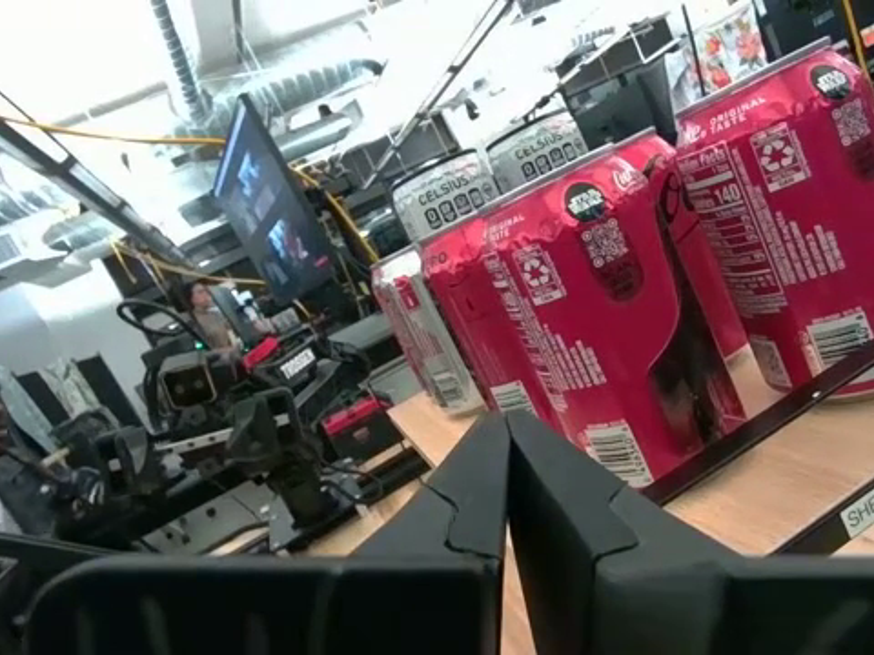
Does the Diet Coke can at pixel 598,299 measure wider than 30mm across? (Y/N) Y
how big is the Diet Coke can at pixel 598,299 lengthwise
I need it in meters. 0.110m
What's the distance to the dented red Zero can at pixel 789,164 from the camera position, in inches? 7.9in
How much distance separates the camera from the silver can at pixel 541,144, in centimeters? 34.6cm
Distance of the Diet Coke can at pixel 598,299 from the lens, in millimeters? 197mm
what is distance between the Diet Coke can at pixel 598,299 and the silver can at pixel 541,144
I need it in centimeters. 17.8cm
